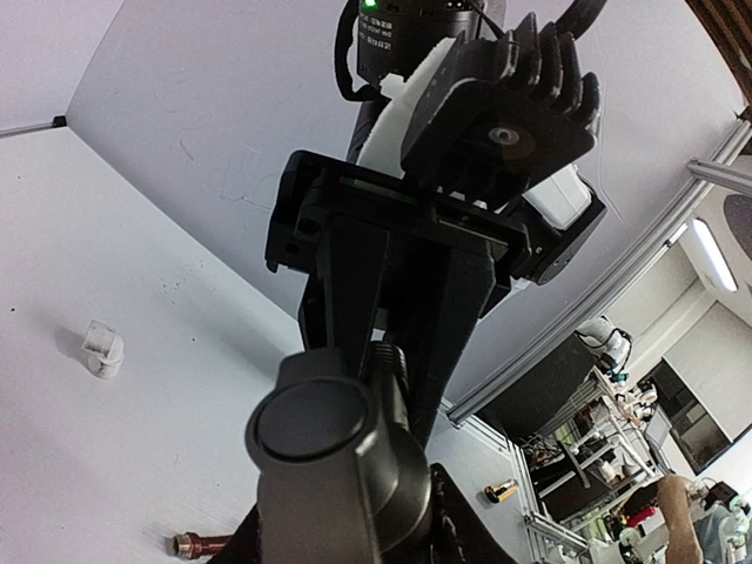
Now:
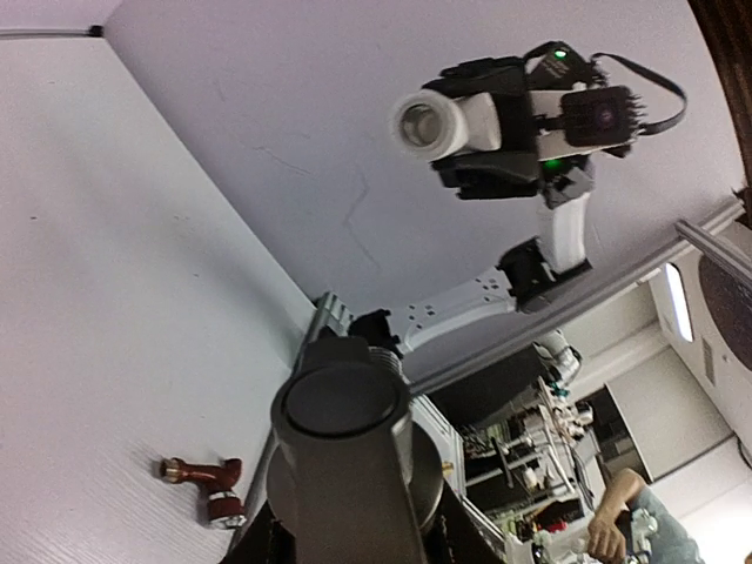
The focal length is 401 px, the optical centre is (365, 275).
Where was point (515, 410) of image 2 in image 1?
[577, 407]
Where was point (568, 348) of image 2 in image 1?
[615, 331]
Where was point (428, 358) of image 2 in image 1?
[470, 375]
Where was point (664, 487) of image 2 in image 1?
[745, 444]
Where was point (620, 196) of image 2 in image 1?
[622, 153]
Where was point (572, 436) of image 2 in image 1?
[641, 419]
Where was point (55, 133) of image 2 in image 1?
[28, 225]
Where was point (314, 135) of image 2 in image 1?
hidden
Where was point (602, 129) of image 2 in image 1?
moved
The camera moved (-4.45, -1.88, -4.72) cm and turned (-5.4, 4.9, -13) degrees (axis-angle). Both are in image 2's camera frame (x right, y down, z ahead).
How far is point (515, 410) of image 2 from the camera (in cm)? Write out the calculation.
Match in image 1: (577, 407)
Lens distortion: too large to triangulate
Depth by eye ≈ 283.4 cm
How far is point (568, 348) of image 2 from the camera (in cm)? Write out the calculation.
Match in image 1: (615, 331)
Lens distortion: too large to triangulate
Depth by eye ≈ 189.9 cm
